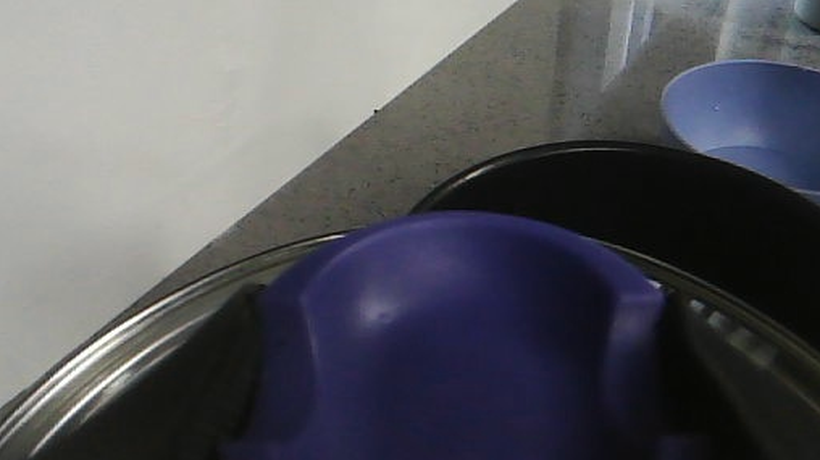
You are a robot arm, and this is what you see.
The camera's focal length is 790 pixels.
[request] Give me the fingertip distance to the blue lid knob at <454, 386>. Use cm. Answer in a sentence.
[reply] The blue lid knob at <454, 386> sits 1.9 centimetres from the gripper's fingertips.
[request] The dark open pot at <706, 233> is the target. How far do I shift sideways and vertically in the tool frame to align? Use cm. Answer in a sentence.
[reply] To line the gripper up with the dark open pot at <706, 233> in its own frame, it should move 10.5 centimetres right and 8.9 centimetres down.
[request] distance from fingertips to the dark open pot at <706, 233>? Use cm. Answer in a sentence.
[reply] Distance from the claw tips to the dark open pot at <706, 233> is estimated at 23.9 centimetres.
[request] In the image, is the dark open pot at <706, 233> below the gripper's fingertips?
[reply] No.
